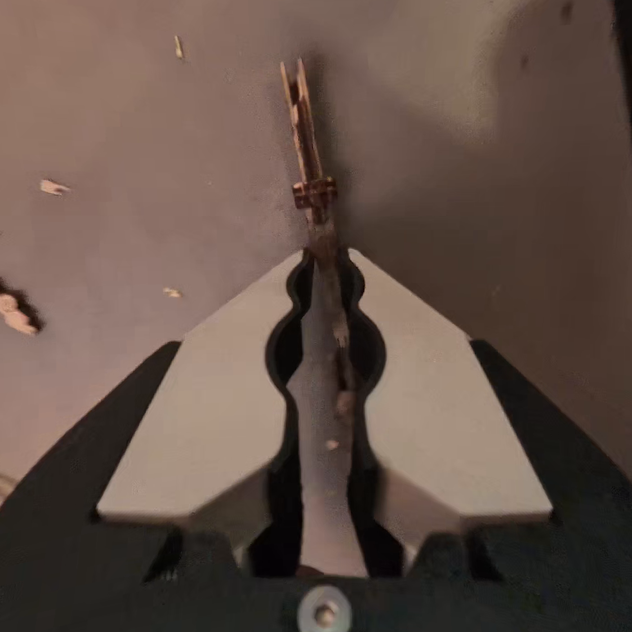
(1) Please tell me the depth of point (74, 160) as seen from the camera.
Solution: 6.0 in.
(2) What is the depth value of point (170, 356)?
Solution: 3.6 in.
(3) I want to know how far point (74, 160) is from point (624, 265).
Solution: 7.4 in.
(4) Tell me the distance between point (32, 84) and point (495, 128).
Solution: 6.0 in.
